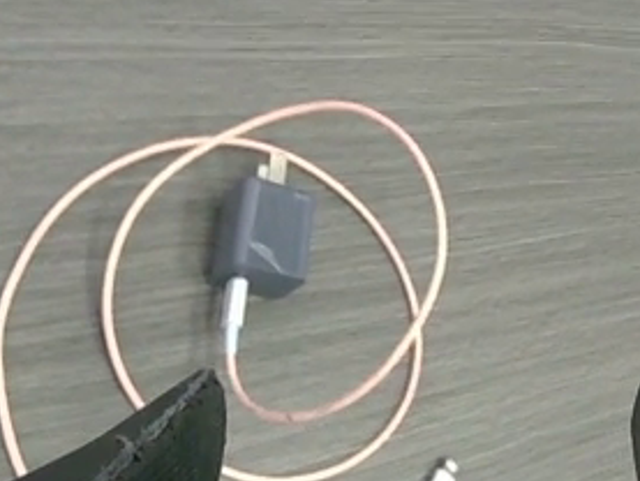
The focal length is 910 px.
The spot at pixel (x=75, y=456) appears at a camera distance of 111mm.
Measured from the camera, the farther of the plug at (x=264, y=241) and the spot at pixel (x=227, y=5) is the spot at pixel (x=227, y=5).
The segment joining the plug at (x=264, y=241) and the spot at pixel (x=430, y=401) has a length of 97mm.
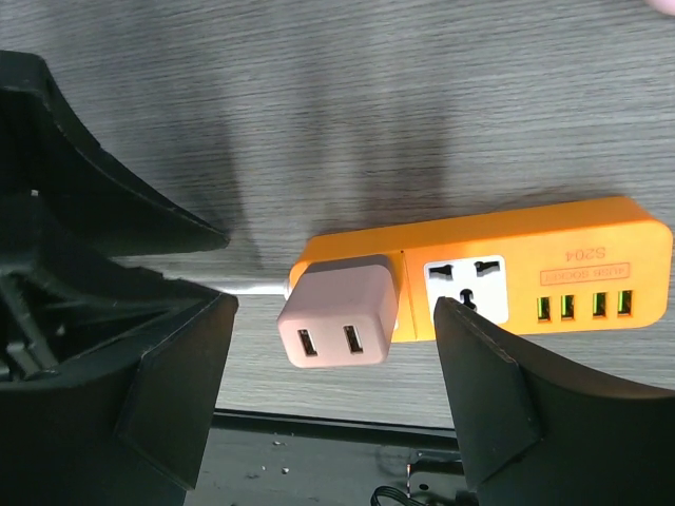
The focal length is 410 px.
The strip at (x=548, y=254) appears at a camera distance of 167mm.
Measured from the camera, the farther of the spot at pixel (x=142, y=149) and the plug at (x=338, y=312) is the spot at pixel (x=142, y=149).
The segment joining the strip at (x=548, y=254) and the plug at (x=338, y=312) has a length of 91mm.
